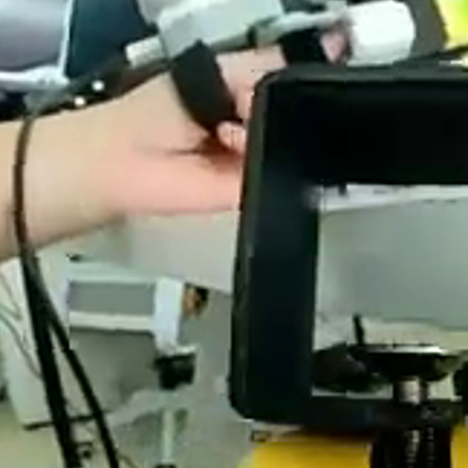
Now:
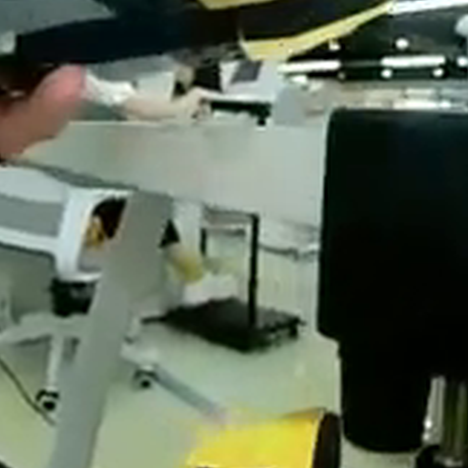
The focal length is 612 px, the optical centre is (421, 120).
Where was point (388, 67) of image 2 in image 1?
hidden
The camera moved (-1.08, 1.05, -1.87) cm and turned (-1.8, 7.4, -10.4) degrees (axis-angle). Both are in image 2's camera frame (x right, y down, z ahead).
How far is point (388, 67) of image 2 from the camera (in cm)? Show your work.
In image 1: hidden, so can't triangulate
Depth ≈ 557.8 cm
